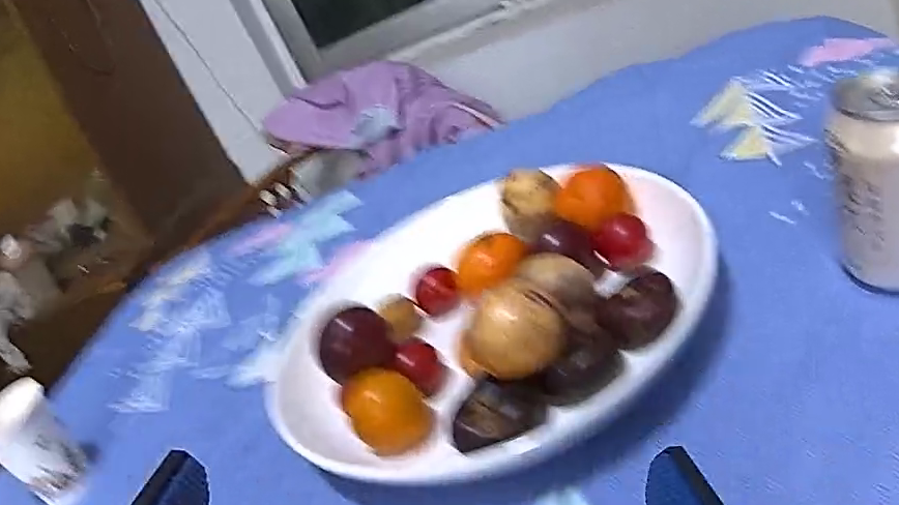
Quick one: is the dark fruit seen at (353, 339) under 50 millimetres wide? Yes.
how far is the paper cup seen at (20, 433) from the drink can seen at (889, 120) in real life Approximately 547 millimetres.
